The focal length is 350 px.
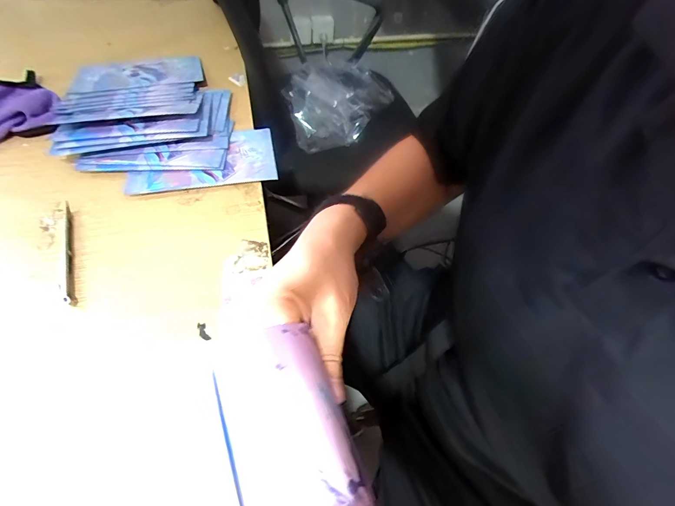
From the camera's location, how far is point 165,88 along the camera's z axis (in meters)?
0.56

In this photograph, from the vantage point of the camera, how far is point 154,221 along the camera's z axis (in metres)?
0.44

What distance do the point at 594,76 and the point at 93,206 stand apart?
0.53 m

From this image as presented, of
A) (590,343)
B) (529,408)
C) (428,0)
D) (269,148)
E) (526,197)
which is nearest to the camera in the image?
(590,343)

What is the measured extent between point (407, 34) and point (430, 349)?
4.867ft

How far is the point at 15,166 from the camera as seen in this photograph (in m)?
0.49

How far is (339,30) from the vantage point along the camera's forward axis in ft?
4.86

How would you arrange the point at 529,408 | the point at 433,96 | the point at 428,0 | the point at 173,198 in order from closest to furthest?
the point at 529,408
the point at 173,198
the point at 428,0
the point at 433,96

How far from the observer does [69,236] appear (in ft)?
1.38

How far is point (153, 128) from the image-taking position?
487 mm

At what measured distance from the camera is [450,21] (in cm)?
153.4

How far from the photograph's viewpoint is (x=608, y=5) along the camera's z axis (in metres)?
0.20

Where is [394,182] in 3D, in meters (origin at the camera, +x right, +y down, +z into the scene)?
(0.063, -0.078, 0.387)

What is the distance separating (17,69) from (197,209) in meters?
0.56

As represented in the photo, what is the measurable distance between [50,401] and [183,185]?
28.2 cm

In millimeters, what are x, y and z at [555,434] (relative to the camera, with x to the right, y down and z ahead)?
(188, 157, 300)

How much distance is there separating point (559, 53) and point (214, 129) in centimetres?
44.2

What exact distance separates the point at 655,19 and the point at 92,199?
1.824ft

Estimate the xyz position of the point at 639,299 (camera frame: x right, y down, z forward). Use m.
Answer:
(0.171, 0.026, 0.197)

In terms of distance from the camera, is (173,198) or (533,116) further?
(173,198)

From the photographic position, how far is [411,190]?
0.39 metres

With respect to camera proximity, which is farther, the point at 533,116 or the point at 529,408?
the point at 529,408

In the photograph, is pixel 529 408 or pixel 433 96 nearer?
pixel 529 408
